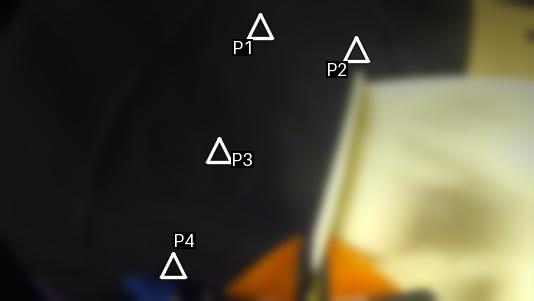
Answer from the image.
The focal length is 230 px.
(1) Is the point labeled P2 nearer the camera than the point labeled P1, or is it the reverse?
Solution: point labeled P1
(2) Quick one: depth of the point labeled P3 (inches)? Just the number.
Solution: 18.3
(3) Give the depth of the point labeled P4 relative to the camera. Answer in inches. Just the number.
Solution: 19.4
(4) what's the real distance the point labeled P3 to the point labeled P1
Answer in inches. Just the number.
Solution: 11.6
